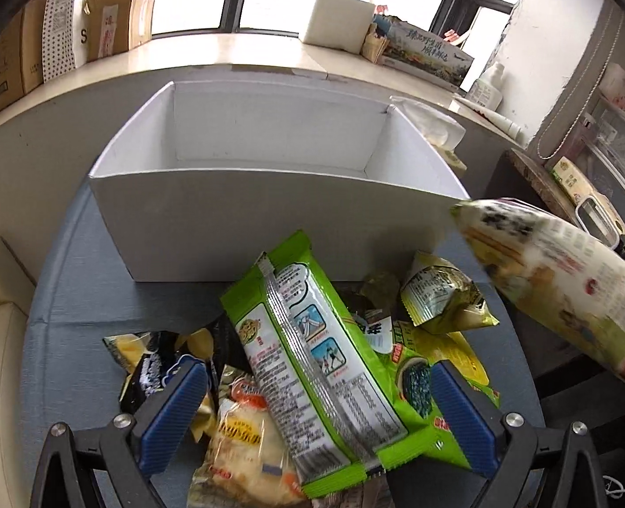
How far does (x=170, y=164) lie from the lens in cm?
30.7

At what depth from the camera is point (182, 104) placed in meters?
0.272

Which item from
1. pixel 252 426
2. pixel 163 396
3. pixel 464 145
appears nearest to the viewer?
pixel 163 396

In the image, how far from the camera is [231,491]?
97mm

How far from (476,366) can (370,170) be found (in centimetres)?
29.4

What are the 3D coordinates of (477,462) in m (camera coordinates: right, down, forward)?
(0.053, 0.064, 0.054)

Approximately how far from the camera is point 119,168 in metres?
0.165

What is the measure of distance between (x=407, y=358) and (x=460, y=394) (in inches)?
3.50

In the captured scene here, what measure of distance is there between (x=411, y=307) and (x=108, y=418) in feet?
0.845

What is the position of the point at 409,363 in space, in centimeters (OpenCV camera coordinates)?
(6.4, 7.1, 16.0)

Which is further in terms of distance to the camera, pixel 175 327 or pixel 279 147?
pixel 279 147

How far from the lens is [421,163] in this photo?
26.4 centimetres

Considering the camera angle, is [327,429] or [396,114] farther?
[396,114]

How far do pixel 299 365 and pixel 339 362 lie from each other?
0.024 meters

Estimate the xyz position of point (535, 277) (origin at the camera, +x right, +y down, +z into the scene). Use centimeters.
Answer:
(10.2, 0.7, 9.3)

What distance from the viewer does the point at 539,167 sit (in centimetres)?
49.0

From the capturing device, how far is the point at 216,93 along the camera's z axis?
274 mm

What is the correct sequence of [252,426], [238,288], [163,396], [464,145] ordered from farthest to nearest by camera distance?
[464,145] → [238,288] → [252,426] → [163,396]

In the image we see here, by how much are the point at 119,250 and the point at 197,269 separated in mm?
71

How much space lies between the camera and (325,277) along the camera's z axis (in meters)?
0.158

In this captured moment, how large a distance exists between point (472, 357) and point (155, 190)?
0.940 feet

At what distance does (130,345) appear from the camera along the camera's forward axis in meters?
0.154

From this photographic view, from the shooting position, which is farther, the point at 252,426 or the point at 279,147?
the point at 279,147
